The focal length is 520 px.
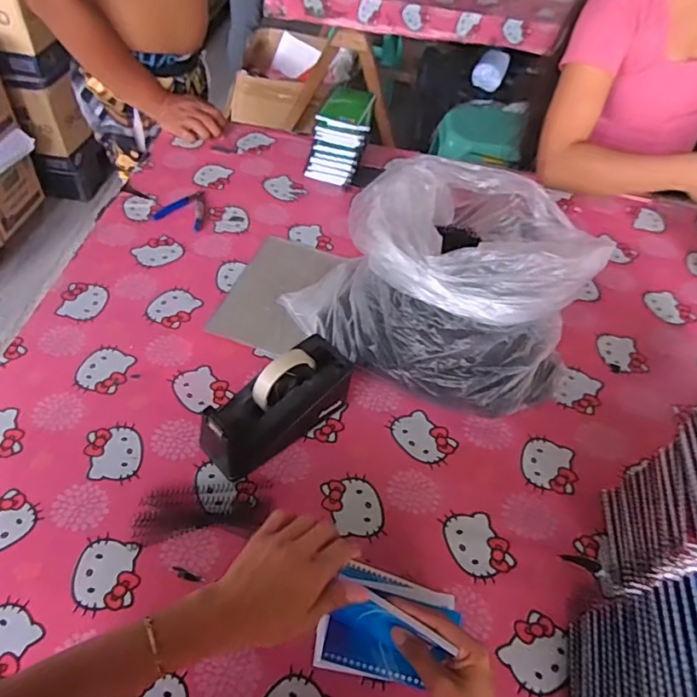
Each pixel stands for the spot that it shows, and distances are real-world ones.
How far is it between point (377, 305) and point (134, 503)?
1.349 ft

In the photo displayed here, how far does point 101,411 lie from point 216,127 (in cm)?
76.8

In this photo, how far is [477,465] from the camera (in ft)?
2.374

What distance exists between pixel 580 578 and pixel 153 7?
4.236 feet

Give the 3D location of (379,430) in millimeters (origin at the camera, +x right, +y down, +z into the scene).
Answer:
(42, 120, 738)

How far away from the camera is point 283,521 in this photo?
469mm

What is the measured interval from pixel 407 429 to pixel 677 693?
1.354 feet

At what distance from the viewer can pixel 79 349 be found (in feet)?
2.496

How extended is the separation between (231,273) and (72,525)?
49.3 centimetres

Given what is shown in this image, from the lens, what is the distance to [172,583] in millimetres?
553

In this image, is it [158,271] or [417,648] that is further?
[158,271]

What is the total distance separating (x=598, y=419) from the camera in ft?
2.661

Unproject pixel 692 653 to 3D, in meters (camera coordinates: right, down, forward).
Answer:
(0.258, 0.233, 0.396)

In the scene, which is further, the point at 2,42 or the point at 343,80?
the point at 343,80

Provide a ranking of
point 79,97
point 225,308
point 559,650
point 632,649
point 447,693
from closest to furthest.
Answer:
point 447,693
point 632,649
point 559,650
point 225,308
point 79,97

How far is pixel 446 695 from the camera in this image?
1.380 feet

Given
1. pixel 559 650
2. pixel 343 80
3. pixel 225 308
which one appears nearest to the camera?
pixel 559 650

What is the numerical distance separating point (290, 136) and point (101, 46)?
16.77 inches

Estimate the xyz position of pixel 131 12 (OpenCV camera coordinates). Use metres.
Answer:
(-0.443, -0.670, 1.103)

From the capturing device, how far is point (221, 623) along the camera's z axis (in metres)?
0.398

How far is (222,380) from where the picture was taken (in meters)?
0.760

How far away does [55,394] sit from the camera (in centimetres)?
70.1

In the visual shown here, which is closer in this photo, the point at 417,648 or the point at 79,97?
the point at 417,648
